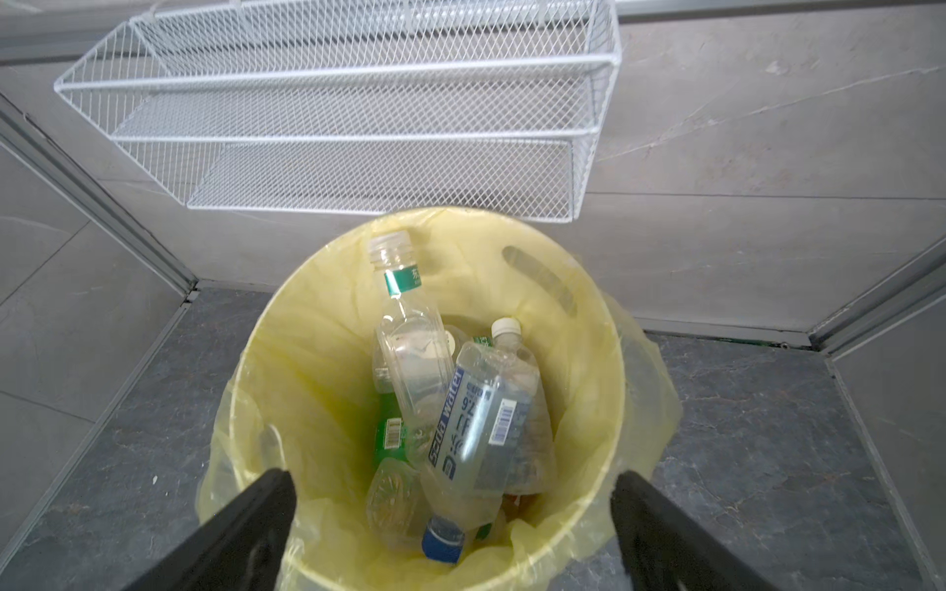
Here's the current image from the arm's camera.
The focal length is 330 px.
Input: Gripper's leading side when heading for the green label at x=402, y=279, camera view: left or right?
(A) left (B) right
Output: A
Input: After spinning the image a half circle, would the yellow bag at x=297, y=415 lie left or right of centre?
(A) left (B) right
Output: B
